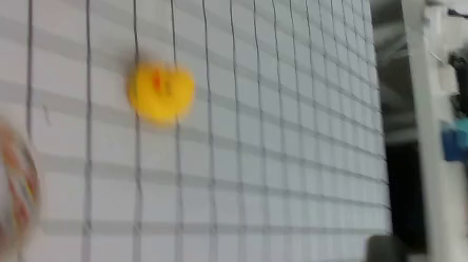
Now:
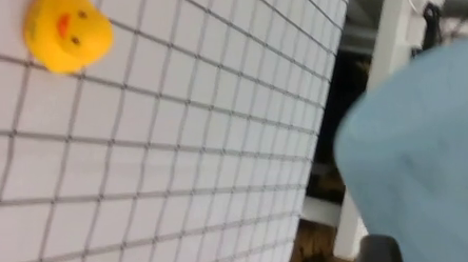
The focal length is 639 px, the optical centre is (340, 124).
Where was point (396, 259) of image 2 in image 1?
on the gripper
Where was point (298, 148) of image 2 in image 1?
[369, 196]
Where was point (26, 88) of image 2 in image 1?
[139, 139]
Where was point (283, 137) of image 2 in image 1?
[351, 184]
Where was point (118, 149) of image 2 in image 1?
[216, 190]
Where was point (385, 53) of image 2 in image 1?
[424, 105]
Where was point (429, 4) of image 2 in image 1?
[451, 53]
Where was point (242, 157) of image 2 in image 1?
[320, 201]
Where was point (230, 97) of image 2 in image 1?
[295, 147]
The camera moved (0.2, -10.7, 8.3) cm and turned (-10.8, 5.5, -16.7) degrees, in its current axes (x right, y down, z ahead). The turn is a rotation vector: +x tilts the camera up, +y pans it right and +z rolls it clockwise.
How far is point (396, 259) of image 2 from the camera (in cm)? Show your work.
In image 1: it moves with the camera, so can't triangulate
Depth ≈ 10.3 cm
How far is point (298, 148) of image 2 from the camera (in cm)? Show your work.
In image 1: (369, 196)
Lens distortion: small
Without the rotation = (369, 196) rotated by (10.8, -5.5, 16.7) degrees = (304, 73)
Parallax in y = 73 - 148 = -75 px
Pixels from centre = 73 - 124 = -51 px
Depth = (focal length · move down - pixels from centre · move ahead) / parallax = (639 · (-10.7) - (-51) · 8.3) / (-75) = (-6837.3 - (-423.3)) / (-75) = -6414 / (-75) = 85.5 cm
